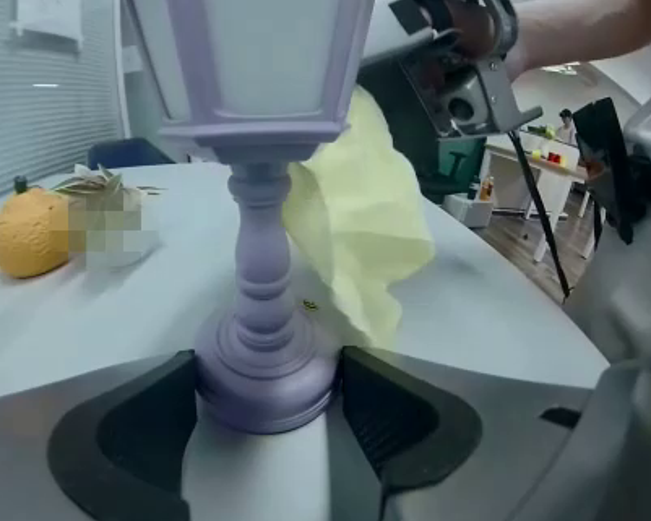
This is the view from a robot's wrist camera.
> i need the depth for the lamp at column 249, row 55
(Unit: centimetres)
Approximately 3.3 centimetres.
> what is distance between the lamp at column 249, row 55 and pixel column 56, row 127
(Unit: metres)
Approximately 1.050 metres.
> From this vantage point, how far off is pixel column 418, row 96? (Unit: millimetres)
Approximately 146 millimetres.
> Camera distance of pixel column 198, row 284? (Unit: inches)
Approximately 6.4 inches.
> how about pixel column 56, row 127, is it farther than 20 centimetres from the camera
Yes.
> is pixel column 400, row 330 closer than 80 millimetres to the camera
No.
